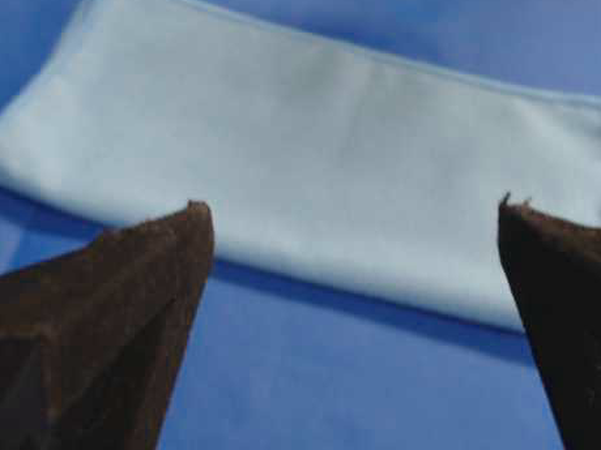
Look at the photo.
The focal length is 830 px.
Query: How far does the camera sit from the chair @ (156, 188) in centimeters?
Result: There isn't a chair in this view.
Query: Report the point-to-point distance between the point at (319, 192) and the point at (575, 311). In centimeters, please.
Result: My estimate is 26 cm.
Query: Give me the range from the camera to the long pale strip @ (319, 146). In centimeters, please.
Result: About 39 cm.
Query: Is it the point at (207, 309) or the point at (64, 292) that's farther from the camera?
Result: Probably the point at (207, 309).
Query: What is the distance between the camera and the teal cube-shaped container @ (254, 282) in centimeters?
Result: I can't spot any teal cube-shaped container.
